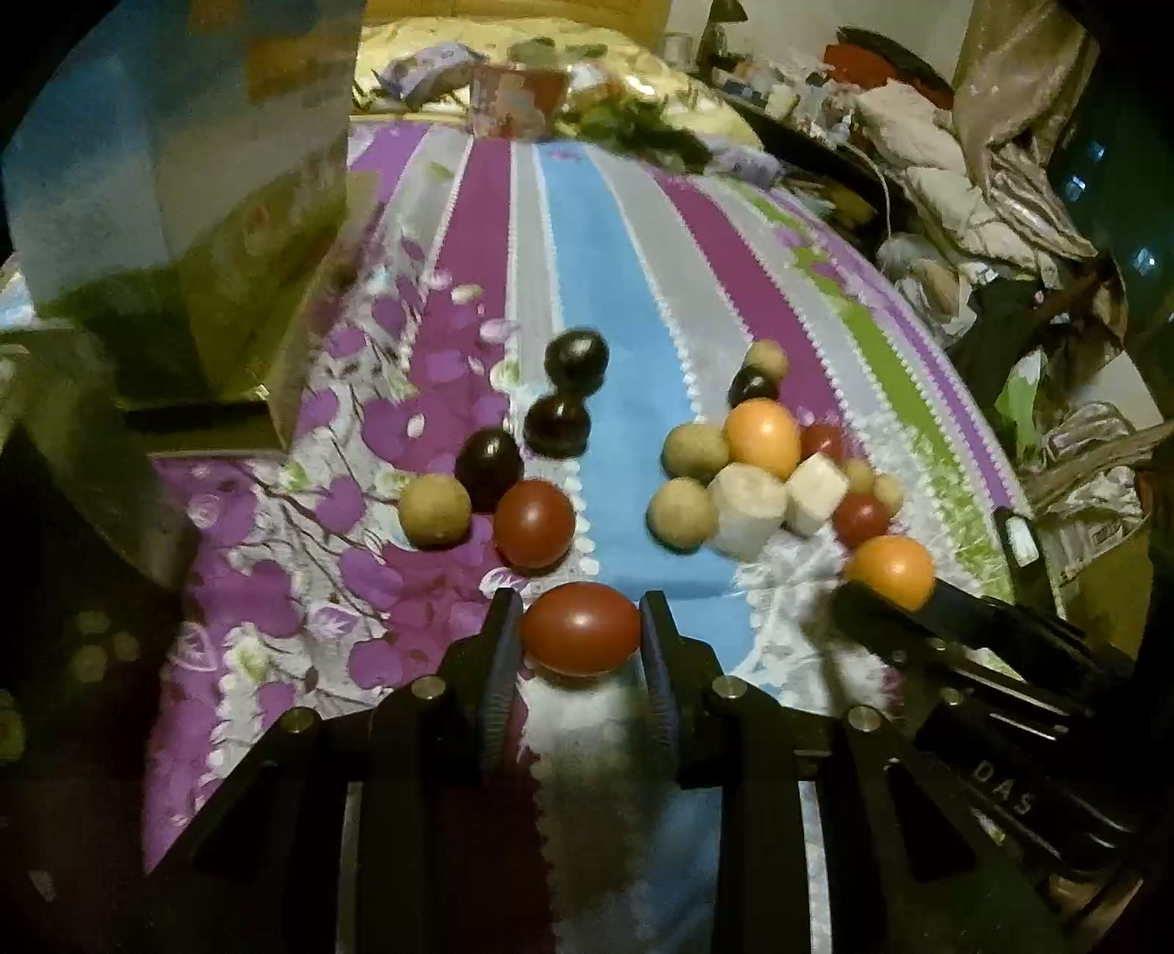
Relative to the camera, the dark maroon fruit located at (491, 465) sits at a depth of 14.6 centimetres.
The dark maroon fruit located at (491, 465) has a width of 2.1 centimetres.
